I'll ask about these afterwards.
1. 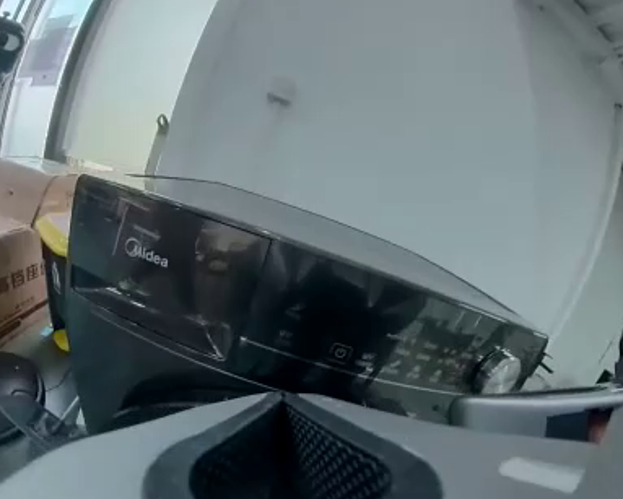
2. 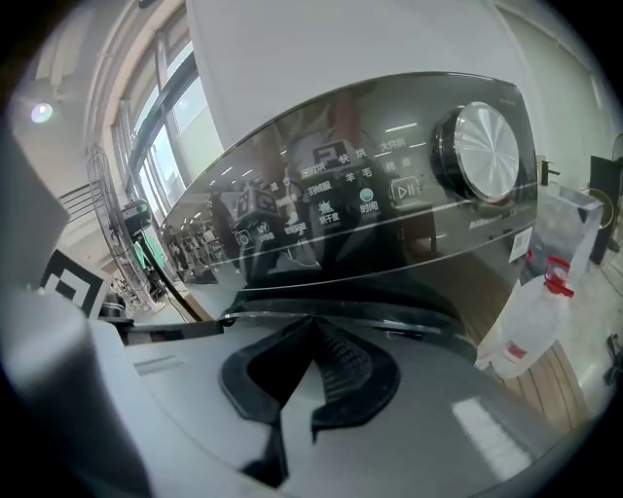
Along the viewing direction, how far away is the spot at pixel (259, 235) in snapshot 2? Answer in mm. 131 mm
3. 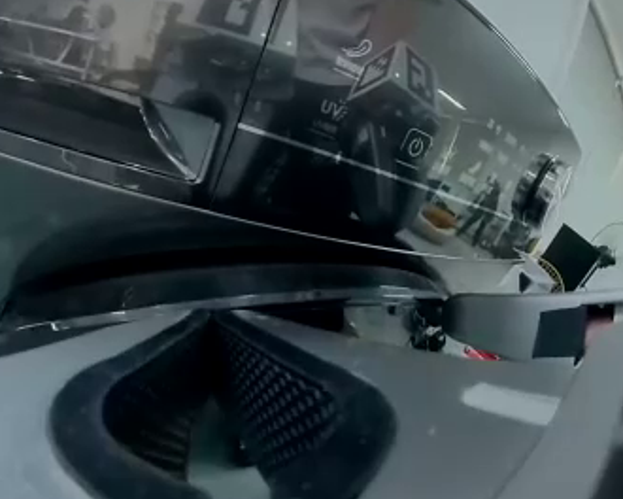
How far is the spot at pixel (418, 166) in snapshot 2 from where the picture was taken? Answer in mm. 74 mm
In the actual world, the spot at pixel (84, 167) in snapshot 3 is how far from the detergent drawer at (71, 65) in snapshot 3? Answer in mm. 44 mm
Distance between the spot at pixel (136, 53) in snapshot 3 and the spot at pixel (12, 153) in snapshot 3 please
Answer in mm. 75 mm
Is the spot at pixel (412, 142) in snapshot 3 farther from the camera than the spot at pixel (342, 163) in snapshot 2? yes
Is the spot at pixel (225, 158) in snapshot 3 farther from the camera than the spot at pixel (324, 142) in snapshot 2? yes
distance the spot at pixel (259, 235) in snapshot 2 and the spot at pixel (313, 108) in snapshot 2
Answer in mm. 109 mm
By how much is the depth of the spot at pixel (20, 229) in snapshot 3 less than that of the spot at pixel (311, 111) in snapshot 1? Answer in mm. 749 mm
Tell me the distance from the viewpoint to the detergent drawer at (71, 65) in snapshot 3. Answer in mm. 62 mm
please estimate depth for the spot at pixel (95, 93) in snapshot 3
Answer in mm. 72 mm
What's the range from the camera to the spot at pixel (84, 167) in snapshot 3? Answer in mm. 88 mm
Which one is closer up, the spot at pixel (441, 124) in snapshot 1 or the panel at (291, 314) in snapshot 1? the panel at (291, 314) in snapshot 1
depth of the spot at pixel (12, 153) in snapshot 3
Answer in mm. 72 mm
